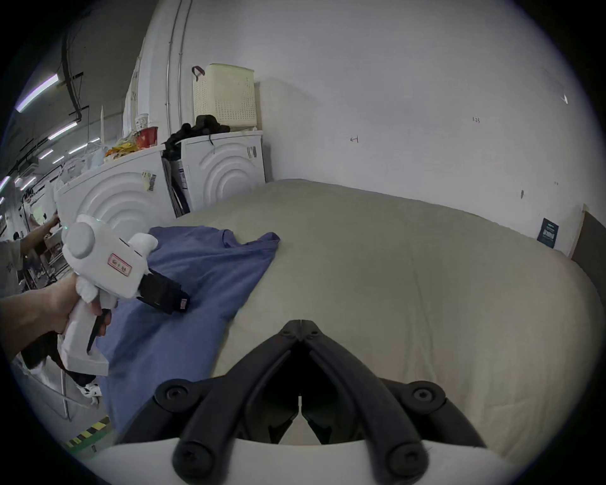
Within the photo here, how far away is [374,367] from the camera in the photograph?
0.165 m

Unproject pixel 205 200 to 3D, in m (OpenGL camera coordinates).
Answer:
(-0.516, 0.222, -0.844)

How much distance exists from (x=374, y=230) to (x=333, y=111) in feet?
2.619

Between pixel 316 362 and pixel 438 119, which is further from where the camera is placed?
pixel 438 119

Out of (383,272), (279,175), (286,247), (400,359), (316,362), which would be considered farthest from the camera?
(279,175)

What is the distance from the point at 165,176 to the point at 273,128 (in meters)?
0.804

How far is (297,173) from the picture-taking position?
3.825 ft

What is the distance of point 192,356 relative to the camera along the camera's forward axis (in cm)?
17.7

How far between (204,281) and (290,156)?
1064 mm

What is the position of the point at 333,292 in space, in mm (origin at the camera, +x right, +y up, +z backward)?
(49, -78, -275)

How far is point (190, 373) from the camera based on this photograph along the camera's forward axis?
156mm

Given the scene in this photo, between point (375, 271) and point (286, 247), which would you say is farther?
point (286, 247)

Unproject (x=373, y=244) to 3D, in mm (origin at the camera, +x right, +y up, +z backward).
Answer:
(163, -3, -393)

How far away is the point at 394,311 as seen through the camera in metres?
0.231

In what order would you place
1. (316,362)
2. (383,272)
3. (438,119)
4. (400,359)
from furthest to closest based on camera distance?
(438,119) > (383,272) > (400,359) > (316,362)

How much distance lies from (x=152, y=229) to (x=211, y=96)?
2.730 feet

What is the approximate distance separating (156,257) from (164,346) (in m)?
0.275

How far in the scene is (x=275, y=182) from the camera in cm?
101.4

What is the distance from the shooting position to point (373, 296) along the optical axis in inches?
10.23

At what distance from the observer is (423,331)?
0.193 m

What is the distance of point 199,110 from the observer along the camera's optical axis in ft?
2.626

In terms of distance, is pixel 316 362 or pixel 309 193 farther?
pixel 309 193

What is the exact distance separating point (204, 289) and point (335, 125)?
1.014 m
